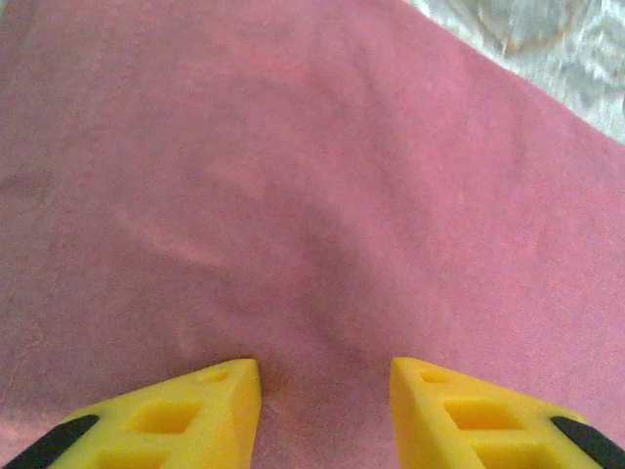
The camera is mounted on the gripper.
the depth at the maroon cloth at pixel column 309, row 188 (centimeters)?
10.1 centimetres.
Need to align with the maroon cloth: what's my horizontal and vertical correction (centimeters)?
Left by 0.4 centimetres, up by 3.9 centimetres.
